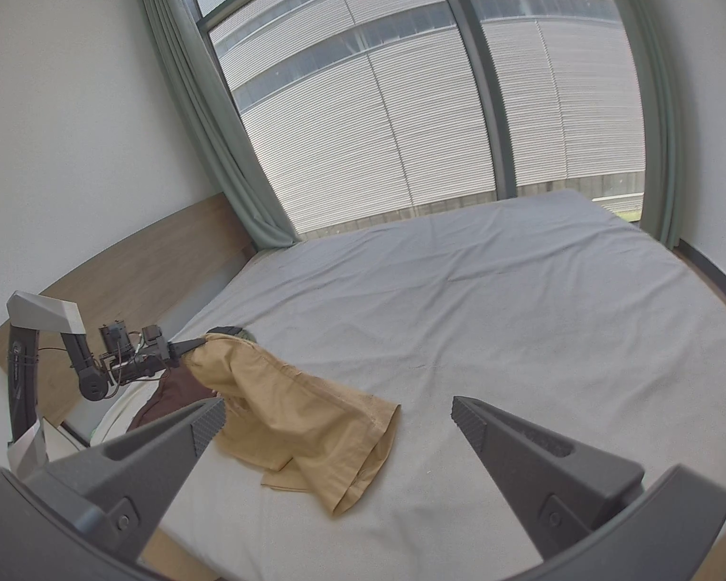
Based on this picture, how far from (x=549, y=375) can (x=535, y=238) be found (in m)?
0.574

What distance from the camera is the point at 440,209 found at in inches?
54.17

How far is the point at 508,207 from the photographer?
1039 mm

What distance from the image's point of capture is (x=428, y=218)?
121.6cm

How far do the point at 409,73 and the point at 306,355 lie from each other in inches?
55.31

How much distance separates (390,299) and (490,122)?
42.38 inches

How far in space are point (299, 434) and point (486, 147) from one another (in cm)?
150.5

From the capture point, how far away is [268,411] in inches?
15.69

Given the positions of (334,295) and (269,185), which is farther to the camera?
(269,185)

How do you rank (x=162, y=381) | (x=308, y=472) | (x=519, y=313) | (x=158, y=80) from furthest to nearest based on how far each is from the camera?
(x=158, y=80)
(x=162, y=381)
(x=519, y=313)
(x=308, y=472)

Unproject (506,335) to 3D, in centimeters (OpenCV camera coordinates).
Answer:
(31.0, 9.8, 49.6)

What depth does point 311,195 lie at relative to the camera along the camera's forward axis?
1.424m

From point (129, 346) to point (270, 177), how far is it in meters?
1.320

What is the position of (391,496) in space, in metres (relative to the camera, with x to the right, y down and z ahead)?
(0.049, 0.311, 0.312)

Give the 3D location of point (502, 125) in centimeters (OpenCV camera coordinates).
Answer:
(69.6, -78.3, 96.8)

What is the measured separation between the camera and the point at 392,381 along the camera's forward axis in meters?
0.495

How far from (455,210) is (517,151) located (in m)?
0.461

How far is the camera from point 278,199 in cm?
137.5

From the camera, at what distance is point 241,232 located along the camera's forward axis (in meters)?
1.486

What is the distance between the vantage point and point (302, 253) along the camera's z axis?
131.6 centimetres

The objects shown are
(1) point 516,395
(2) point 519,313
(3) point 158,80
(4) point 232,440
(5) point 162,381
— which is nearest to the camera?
(1) point 516,395

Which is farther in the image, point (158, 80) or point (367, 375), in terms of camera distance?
point (158, 80)

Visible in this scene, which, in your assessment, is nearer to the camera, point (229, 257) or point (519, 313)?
point (519, 313)
